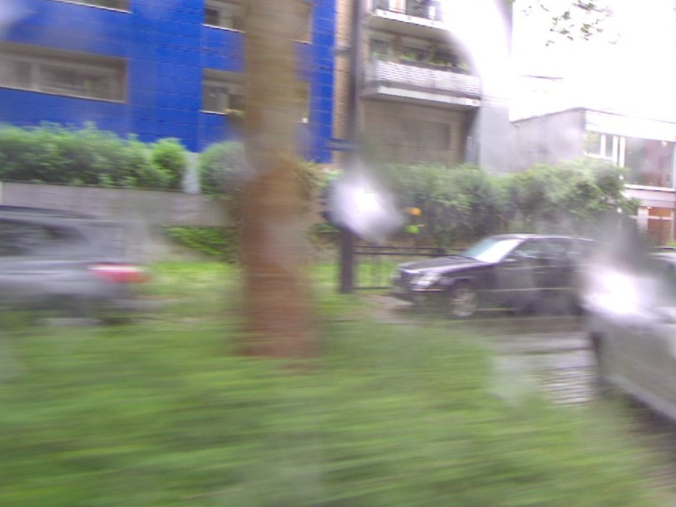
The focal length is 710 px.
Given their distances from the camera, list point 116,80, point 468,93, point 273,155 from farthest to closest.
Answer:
point 468,93 > point 116,80 > point 273,155

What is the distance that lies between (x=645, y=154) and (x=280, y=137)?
39.2 metres

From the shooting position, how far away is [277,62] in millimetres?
4429

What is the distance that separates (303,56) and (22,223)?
3964 mm

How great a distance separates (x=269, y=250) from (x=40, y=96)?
841 inches

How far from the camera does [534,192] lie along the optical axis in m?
28.0

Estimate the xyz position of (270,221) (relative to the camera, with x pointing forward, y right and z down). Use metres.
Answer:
(4.37, -0.38, -0.18)

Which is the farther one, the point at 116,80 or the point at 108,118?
the point at 116,80

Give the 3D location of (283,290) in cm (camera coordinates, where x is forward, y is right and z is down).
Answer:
(434, -30, 21)

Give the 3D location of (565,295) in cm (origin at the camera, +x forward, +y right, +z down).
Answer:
(1326, 438, 78)

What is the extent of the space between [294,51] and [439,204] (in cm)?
2062

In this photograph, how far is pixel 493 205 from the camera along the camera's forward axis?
84.7 ft

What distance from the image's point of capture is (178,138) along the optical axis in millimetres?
22283

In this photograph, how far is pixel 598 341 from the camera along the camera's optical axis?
680 centimetres

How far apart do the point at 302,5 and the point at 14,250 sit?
4152 mm

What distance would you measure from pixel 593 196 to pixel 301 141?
23.0m

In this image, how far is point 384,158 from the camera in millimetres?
23515

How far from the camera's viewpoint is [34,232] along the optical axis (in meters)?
7.30

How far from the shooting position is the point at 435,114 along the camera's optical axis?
3320 centimetres

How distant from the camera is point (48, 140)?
826 inches

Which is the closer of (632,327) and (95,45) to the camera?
(632,327)

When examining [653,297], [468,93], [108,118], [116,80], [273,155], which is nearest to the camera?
[273,155]

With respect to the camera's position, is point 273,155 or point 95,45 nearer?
point 273,155
